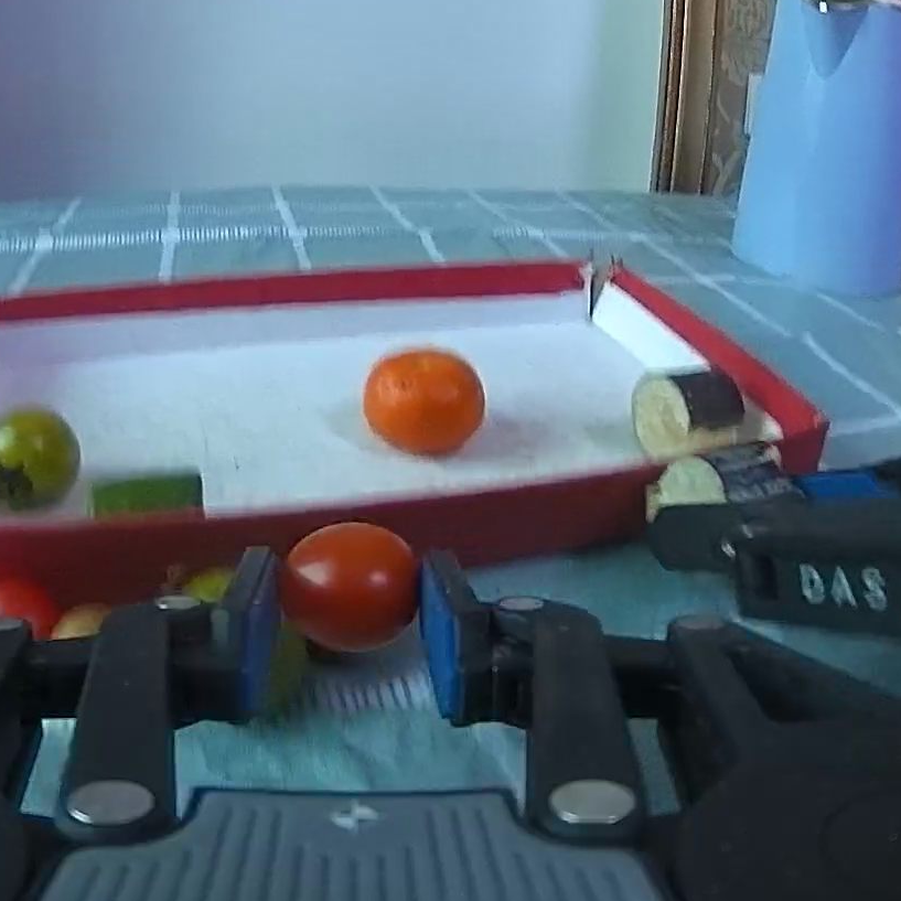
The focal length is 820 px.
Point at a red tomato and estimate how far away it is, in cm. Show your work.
Position in the image: (350, 586)
Edges: (350, 522), (350, 652)
Apparent size = 652 − 522 = 130 px
Physical size ≈ 2.4 cm
Distance from the camera = focal length × physical size ÷ apparent size = 820 × 2.4 ÷ 130 = 15.1 cm
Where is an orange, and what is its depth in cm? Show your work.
Position in the image: (424, 400)
Edges: (362, 402), (485, 402)
Apparent size = 485 − 362 = 123 px
Physical size ≈ 4.5 cm
Distance from the camera = focal length × physical size ÷ apparent size = 820 × 4.5 ÷ 123 = 30.0 cm
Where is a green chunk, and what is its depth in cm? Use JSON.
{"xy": [148, 494], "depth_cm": 22.0}
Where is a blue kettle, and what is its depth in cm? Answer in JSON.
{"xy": [824, 133], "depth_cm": 51.4}
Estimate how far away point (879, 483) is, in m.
0.191
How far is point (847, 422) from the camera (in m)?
0.338
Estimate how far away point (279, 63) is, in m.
1.180
